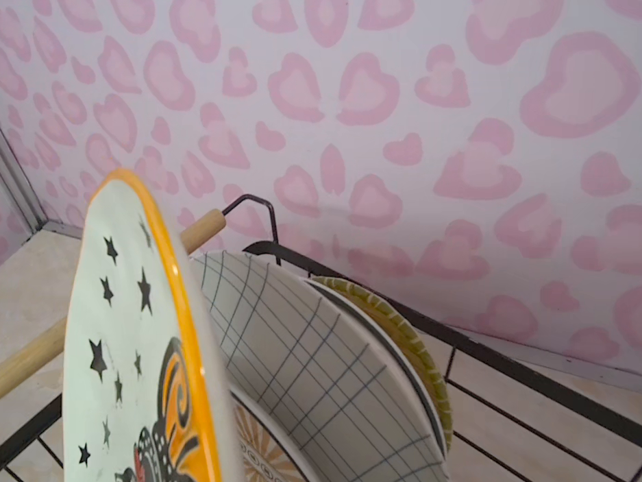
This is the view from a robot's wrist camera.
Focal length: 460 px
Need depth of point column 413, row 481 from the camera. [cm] 25.0
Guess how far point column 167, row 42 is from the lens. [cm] 49.4
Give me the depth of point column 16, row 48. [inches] 22.9
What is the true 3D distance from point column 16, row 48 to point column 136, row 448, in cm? 64.0
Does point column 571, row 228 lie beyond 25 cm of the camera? yes
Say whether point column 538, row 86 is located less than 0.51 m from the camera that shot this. yes
